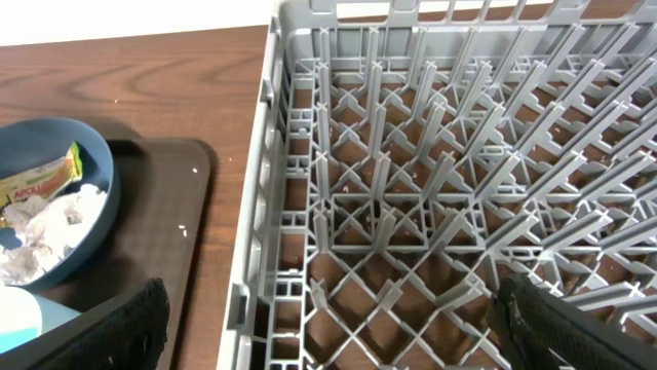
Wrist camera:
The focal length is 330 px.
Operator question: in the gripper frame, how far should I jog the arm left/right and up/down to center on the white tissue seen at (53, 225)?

You'd move 27.0 centimeters to the left and 10.2 centimeters down.

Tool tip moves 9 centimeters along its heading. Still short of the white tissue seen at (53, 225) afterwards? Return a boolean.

true

